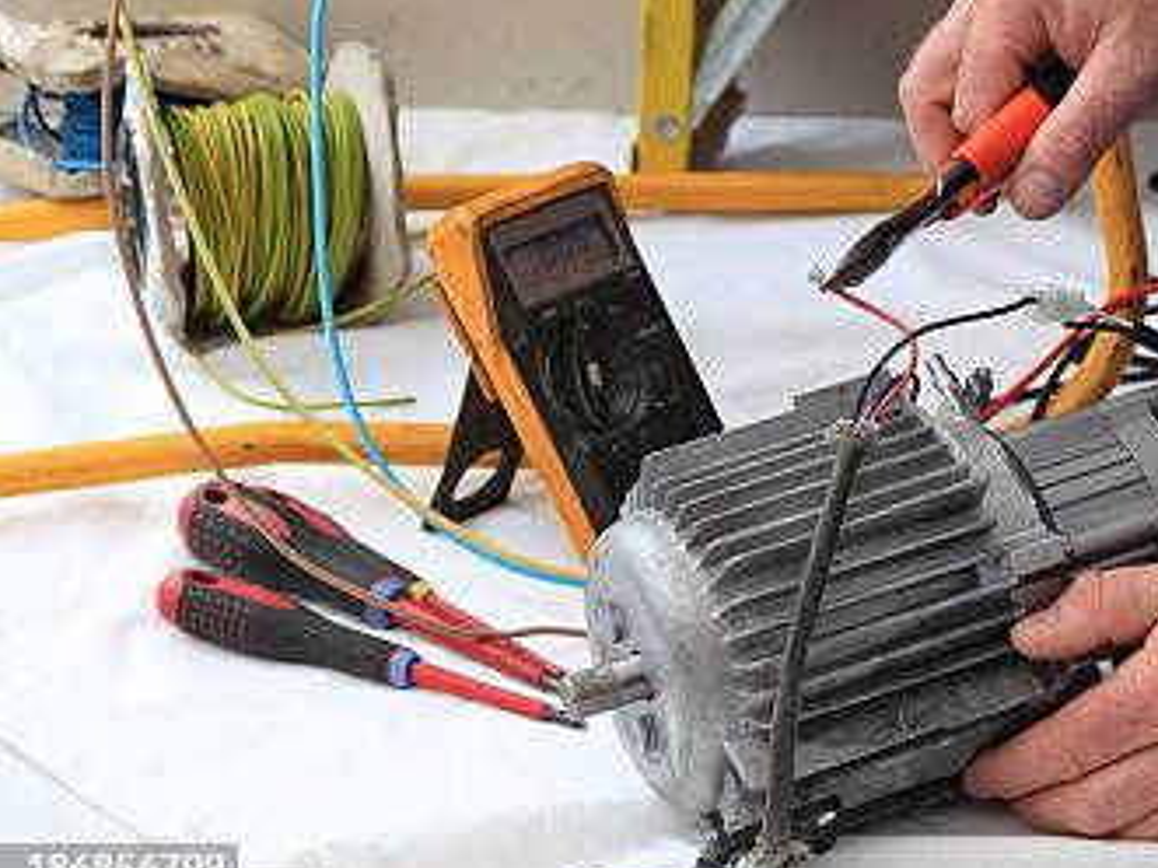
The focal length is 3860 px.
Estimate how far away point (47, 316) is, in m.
1.826
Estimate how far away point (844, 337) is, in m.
1.840
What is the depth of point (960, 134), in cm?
154.9
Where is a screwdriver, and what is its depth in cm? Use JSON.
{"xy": [320, 642], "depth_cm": 150.3}
